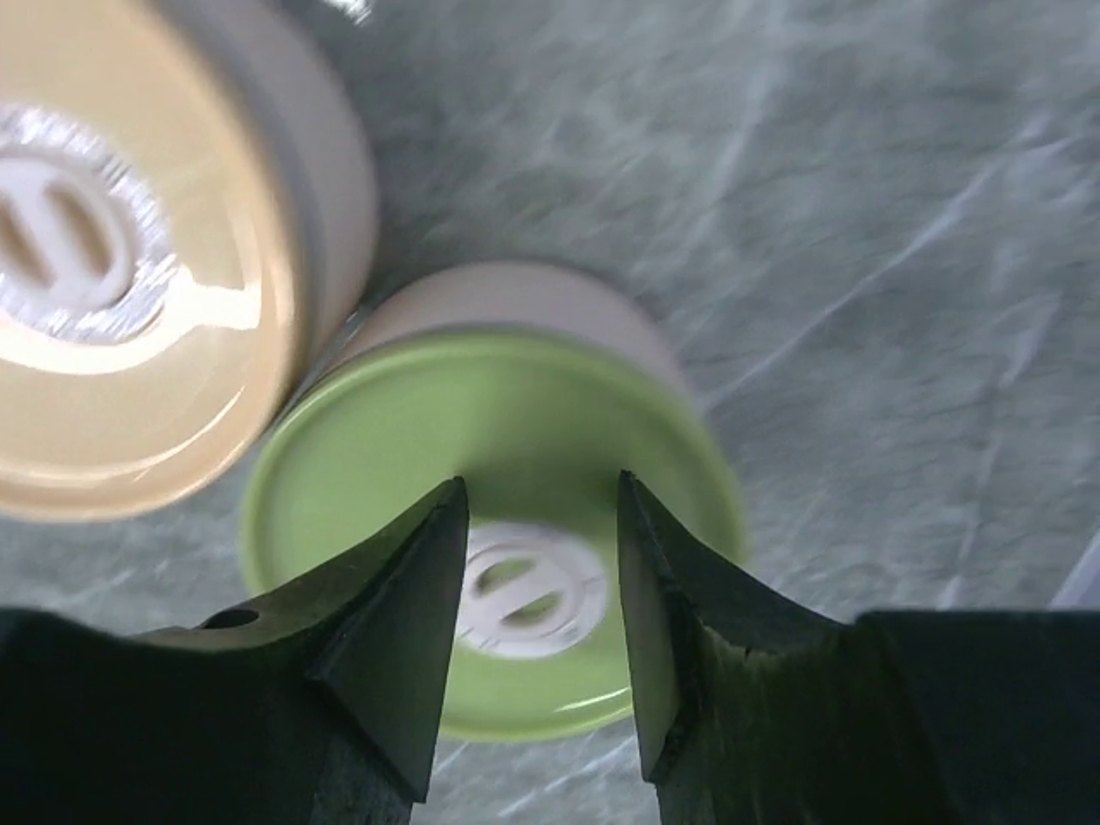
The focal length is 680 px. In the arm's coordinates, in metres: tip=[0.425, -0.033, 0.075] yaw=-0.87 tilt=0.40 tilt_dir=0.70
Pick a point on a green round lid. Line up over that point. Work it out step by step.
Green round lid: pixel (537, 416)
Going straight down, the gripper lands at: (538, 492)
Error right in the image ≈ 0.001 m
Error up in the image ≈ 0.019 m
Image right, in the arm's axes = (cos(yaw), sin(yaw)) = (cos(-0.87), sin(-0.87)) = (0.645, -0.764)
Image up, in the arm's axes = (-sin(yaw), cos(yaw)) = (0.764, 0.645)
Move = error right · image right + error up · image up = 0.001 · (0.645, -0.764) + 0.019 · (0.764, 0.645) = (0.015, 0.011) m
Goal = tip + move = (0.425, -0.033) + (0.015, 0.011) = (0.440, -0.022) m
Distance to move = √(0.015² + 0.011²) = 0.019 m
Lined up before the move (within 0.02 m)? 0.019 < 0.02, so yes
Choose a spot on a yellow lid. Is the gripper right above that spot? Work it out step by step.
Yellow lid: pixel (134, 394)
Going straight down, the gripper lands at: (538, 492)
Error right in the image ≈ -0.080 m
Error up in the image ≈ 0.026 m
Image right, in the arm's axes = (cos(yaw), sin(yaw)) = (cos(-0.87), sin(-0.87)) = (0.645, -0.764)
Image up, in the arm's axes = (-sin(yaw), cos(yaw)) = (0.764, 0.645)
Move = error right · image right + error up · image up = -0.080 · (0.645, -0.764) + 0.026 · (0.764, 0.645) = (-0.032, 0.078) m
Goal = tip + move = (0.425, -0.033) + (-0.032, 0.078) = (0.393, 0.045) m
Distance to move = √((-0.032)² + 0.078²) = 0.084 m
Lined up (within 0.02 m)? 0.084 ≥ 0.02, so no
